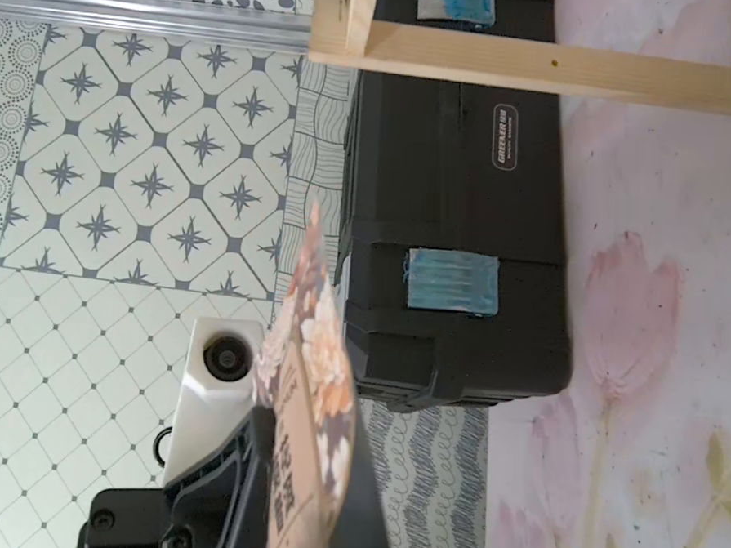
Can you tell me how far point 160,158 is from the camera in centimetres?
67.0

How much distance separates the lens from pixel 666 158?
0.367m

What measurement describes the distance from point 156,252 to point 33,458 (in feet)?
0.843

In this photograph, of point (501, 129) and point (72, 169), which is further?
point (72, 169)

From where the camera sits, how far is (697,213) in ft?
1.100

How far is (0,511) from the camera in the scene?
568 mm

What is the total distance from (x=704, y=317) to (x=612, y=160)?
0.148 m

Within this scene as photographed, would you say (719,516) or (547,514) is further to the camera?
(547,514)

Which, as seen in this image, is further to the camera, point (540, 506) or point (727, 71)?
point (540, 506)

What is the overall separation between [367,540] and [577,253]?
0.426 metres

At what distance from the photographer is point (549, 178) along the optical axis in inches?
19.48

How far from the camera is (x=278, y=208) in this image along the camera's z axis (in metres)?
0.682

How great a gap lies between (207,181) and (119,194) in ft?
0.358

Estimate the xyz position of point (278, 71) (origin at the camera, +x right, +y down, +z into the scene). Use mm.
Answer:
(-119, -249, 718)

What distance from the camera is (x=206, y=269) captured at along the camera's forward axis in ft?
2.143

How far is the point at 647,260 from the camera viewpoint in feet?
1.236

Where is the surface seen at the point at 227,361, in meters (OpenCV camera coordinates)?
(-0.062, 0.036, 0.235)
